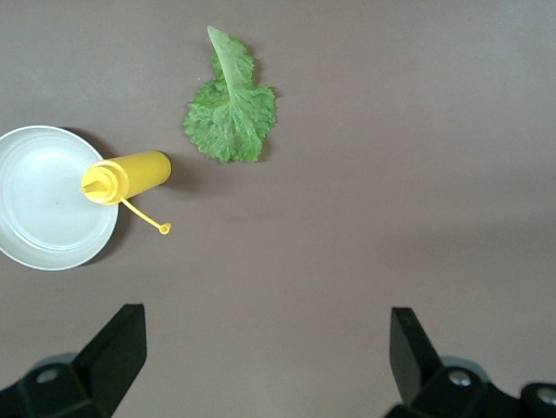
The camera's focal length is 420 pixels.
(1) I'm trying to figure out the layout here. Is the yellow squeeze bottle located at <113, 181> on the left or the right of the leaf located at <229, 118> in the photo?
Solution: left
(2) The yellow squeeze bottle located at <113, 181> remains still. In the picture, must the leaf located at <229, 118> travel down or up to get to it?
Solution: down
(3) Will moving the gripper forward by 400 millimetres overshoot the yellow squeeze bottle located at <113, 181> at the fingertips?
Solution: yes
